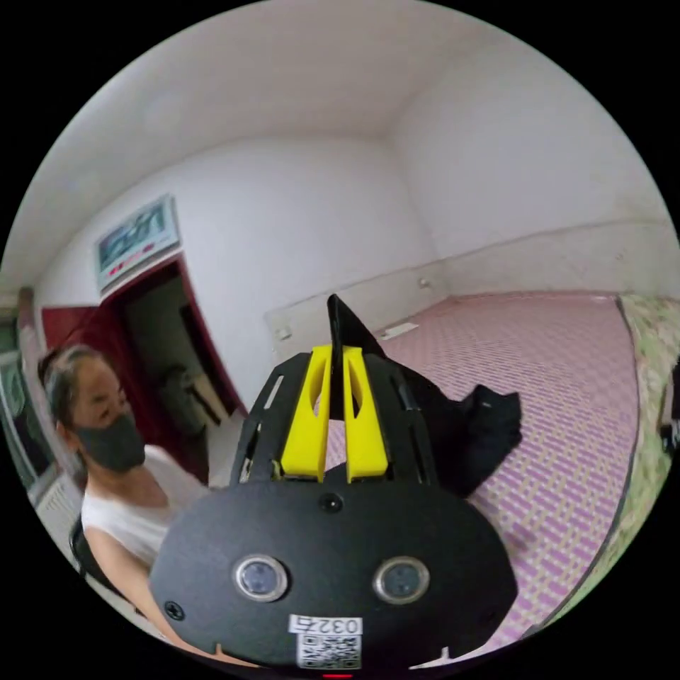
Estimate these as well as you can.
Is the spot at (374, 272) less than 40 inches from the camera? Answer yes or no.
No
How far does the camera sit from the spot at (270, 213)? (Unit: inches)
~59.1 inches
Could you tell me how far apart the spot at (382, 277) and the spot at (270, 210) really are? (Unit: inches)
~48.4 inches
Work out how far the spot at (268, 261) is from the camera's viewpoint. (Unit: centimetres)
~155.5 centimetres
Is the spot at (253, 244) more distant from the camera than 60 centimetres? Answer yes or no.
Yes
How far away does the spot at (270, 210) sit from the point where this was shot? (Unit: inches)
~59.1 inches
